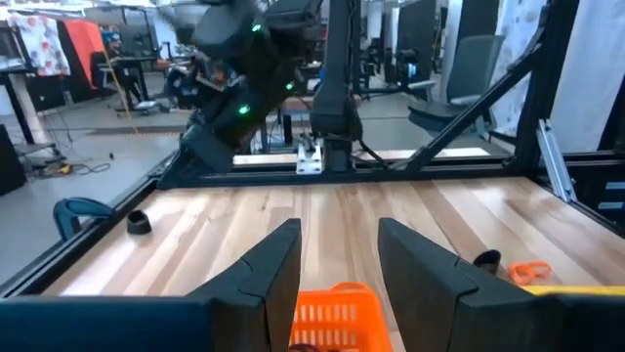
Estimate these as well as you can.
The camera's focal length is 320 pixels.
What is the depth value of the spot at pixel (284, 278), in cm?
Measured from the camera, the spot at pixel (284, 278) is 7.2 cm away.

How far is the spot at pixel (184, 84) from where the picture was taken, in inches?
Relative to the camera, the spot at pixel (184, 84) sits at a depth of 13.2 in.

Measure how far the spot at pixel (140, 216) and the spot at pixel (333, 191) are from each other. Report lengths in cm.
As the crow flies, the spot at pixel (140, 216) to the spot at pixel (333, 191) is 32.4 cm.

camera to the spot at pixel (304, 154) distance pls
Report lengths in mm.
The camera is separated from the spot at pixel (304, 154) by 703 mm.

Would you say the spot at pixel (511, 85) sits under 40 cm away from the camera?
No

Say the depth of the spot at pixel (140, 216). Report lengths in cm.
The distance from the camera to the spot at pixel (140, 216) is 49.4 cm.

